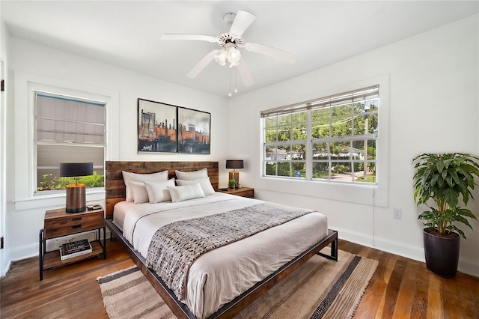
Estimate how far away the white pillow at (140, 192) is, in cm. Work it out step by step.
Edge pixels: (136, 181), (141, 203)
Physical size ≈ 33.3 cm
Size in pixels = √((141 − 136)² + (203 − 181)²) = 23 px
Focal length ≈ 200 px
Distance = focal length × physical size ÷ size in pixels = 200 × 33.3 ÷ 23 = 289.6 cm
